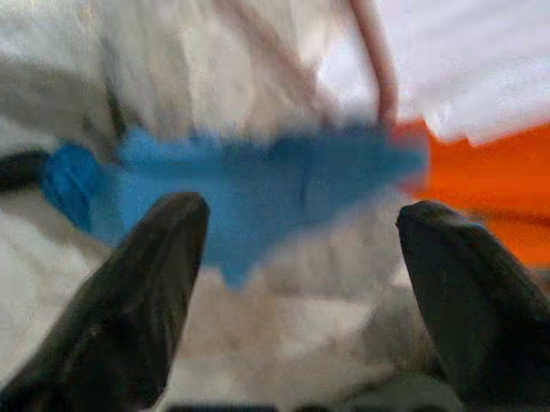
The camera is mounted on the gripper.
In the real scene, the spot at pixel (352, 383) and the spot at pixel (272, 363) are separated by 26.4 cm, point to point.
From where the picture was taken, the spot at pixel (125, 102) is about 69.7 cm away.
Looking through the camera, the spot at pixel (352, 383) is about 99.3 cm away.
